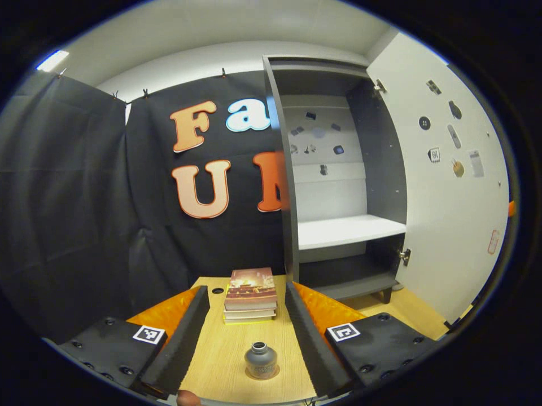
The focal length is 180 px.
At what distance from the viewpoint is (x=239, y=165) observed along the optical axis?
83.4cm

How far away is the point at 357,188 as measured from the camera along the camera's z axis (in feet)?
2.308

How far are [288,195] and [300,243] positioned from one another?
0.473 ft

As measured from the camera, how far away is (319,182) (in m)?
0.704

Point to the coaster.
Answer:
(275,374)

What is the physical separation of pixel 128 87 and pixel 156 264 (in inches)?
59.66

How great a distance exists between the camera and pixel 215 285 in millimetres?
779

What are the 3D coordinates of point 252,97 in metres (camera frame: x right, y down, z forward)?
(-0.079, -0.645, 0.817)

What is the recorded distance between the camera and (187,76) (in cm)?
82.5

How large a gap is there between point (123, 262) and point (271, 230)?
77.9 cm

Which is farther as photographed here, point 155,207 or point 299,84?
point 155,207

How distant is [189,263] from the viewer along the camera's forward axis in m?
0.908

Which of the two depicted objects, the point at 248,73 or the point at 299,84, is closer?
the point at 299,84

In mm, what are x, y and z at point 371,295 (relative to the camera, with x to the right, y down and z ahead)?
(424, 413, 560)

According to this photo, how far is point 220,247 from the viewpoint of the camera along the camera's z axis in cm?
87.8

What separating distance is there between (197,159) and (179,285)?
87.4 cm

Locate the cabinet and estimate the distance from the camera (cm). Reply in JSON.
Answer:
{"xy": [336, 169], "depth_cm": 69.7}

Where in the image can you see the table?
(218, 355)

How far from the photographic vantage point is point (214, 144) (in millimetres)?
833

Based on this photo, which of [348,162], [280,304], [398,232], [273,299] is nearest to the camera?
[398,232]
